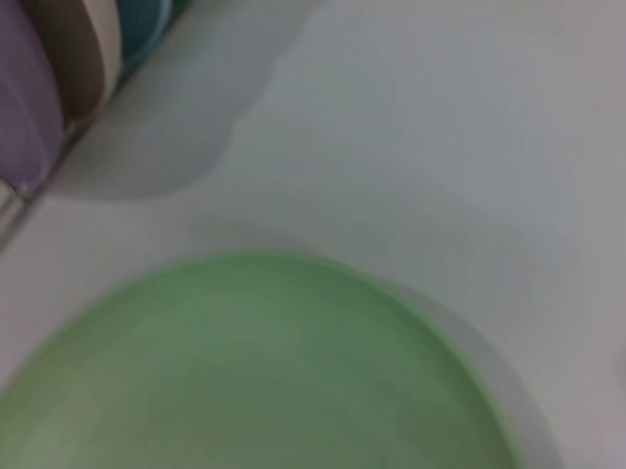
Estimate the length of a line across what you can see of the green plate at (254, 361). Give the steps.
Actual span ~ 15.5 cm
Edges: (31, 361), (459, 361)
Span in pixels = 459 - 31 = 428 px
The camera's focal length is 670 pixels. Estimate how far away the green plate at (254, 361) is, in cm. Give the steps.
Depth = focal length * actual span / span in pixels = 670 * 15.5 / 428 = 24.3 cm
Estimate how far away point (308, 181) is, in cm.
28.6
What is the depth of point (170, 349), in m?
0.247
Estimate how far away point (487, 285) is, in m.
0.257
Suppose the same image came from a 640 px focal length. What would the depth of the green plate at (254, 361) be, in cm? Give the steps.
Depth = focal length * actual span / span in pixels = 640 * 15.5 / 428 = 23.2 cm
